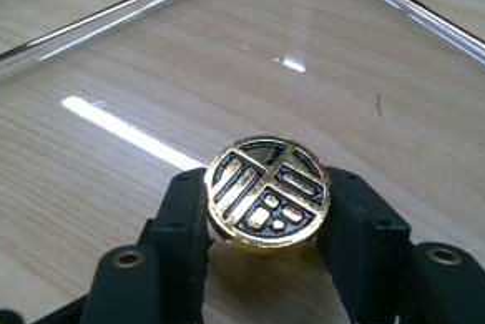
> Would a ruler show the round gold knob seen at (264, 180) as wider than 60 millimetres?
Nope
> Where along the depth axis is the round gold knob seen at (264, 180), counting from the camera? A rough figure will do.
About 3 inches.
